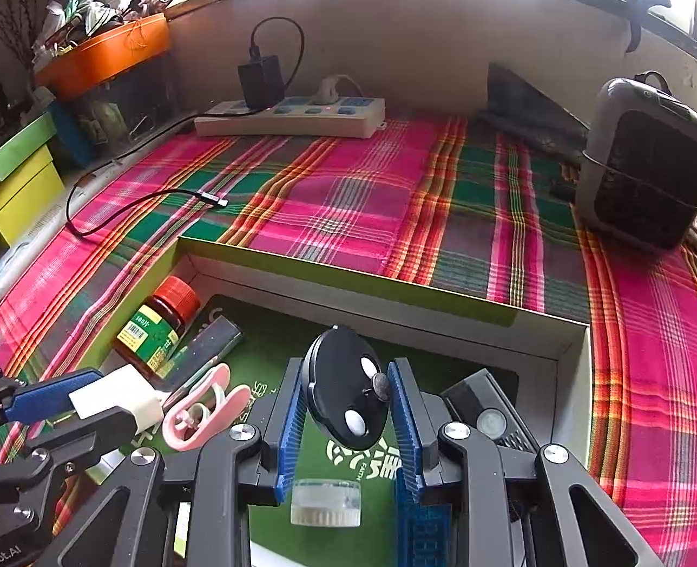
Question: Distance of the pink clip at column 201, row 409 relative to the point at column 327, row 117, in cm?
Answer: ~31.7 cm

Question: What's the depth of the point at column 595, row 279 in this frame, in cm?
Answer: Roughly 19.1 cm.

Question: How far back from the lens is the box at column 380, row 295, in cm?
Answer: About 16.4 cm from the camera.

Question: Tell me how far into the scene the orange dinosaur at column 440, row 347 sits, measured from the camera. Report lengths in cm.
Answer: There isn't an orange dinosaur in this view.

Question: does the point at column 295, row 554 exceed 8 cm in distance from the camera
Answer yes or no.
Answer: Yes.

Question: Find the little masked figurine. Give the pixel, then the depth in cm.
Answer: I don't see the little masked figurine anywhere in the frame.

